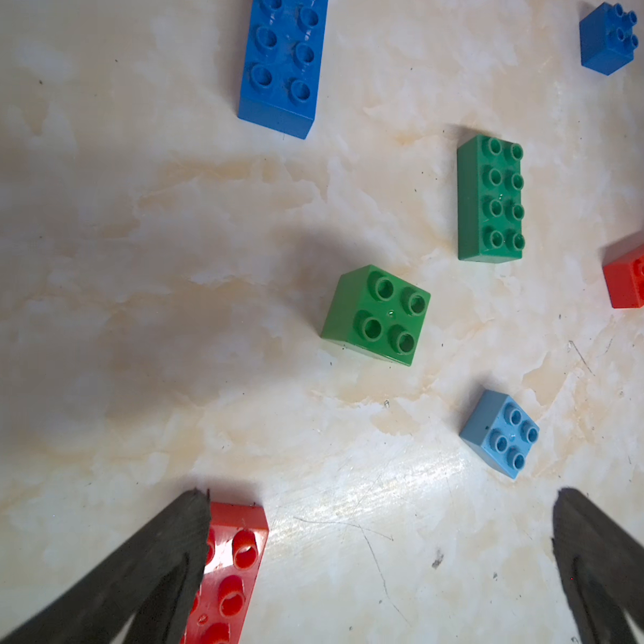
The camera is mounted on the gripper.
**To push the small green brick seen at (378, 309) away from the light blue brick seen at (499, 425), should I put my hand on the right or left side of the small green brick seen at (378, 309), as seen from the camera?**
Right

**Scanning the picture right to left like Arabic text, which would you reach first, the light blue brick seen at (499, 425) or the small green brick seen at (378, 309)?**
The light blue brick

